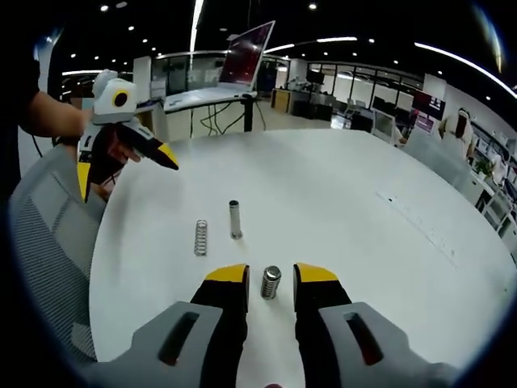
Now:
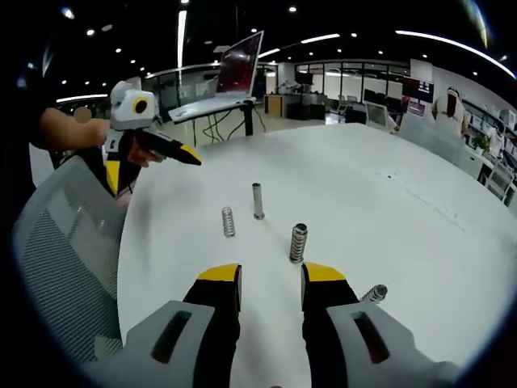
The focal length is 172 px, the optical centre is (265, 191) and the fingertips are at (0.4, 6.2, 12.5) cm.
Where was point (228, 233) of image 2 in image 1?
[200, 251]
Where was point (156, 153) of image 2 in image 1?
[135, 151]
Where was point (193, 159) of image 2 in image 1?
[170, 163]
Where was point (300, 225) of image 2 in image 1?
[273, 268]
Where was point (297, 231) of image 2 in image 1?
[269, 276]
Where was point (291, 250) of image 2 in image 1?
[262, 289]
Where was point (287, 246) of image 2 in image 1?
[259, 284]
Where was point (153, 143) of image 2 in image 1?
[133, 139]
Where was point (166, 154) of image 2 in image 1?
[144, 153]
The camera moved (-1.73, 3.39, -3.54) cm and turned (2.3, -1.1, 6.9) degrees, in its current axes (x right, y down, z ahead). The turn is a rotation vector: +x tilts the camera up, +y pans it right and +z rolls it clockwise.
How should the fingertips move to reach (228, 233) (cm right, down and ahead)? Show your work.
In image 1: (200, 251)
Lens distortion: too large to triangulate
Estimated depth ≈ 23.0 cm
Right of the camera ≈ -5.1 cm
Down from the camera ≈ 5.9 cm
From the fingertips = (right, down, depth) − fingertips = (-5.1, 5.9, 23.0) − (0.4, 6.2, 12.5) = (-5.5, -0.3, 10.5) cm
Between the fingers? no
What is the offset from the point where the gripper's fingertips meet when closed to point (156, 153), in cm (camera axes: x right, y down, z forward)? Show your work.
In image 1: (135, 151)
Lens distortion: noticeable, but triangulation still works here
Corrected for the turn = (135, 151) rotated by (-2.3, 1.1, -6.9) degrees = (138, 174)
Parallax in y = 174 − 153 = 21 px
Pixels from centre = 174 − 191 = -17 px
Depth = (focal length × move down − pixels from centre × move ahead) / parallax = (172 × 3.39 − (-17) × (-3.54)) / 21 = (583.08 − 60.18) / 21 = 522.9 / 21 = 24.9 cm
Right of the camera ≈ -18.9 cm
Down from the camera ≈ -6.4 cm
From the fingertips = (right, down, depth) − fingertips = (-18.9, -6.4, 24.9) − (0.4, 6.2, 12.5) = (-19.3, -12.6, 12.4) cm
Between the fingers? no
